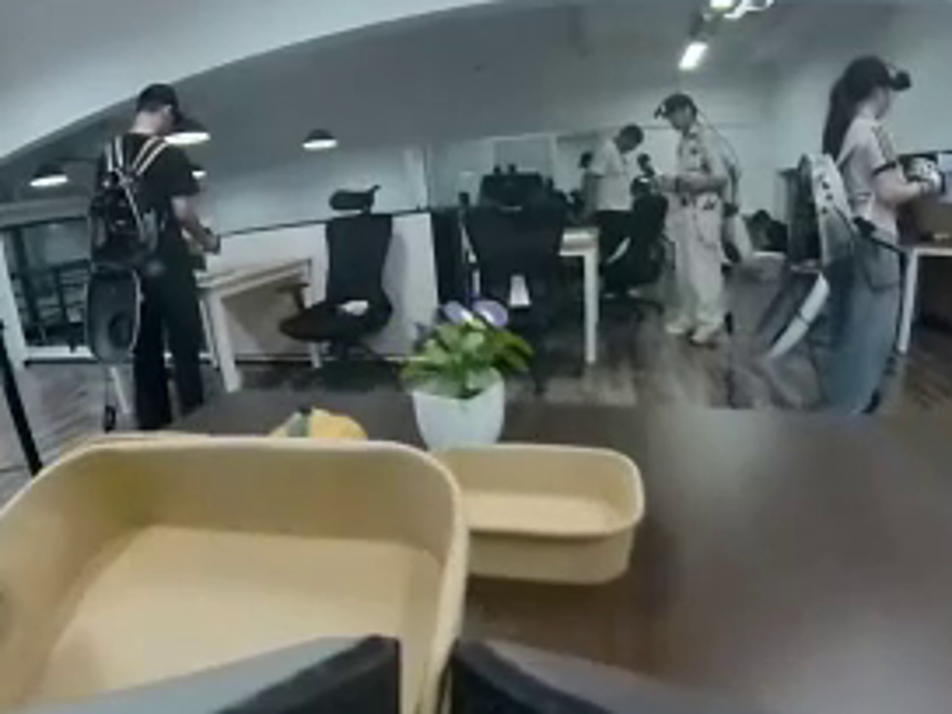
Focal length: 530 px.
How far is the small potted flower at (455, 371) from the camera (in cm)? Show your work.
True size ≈ 9.2 cm
Edge pixels: (413, 353), (503, 392)
Size in pixels = √((503 − 413)² + (392 − 353)²) = 98 px
Distance from the camera = focal length × true size / size in pixels = 530 × 9.2 / 98 = 49.8 cm
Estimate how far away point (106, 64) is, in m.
3.301
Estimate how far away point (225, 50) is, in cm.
303.0
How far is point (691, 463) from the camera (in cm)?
45.6
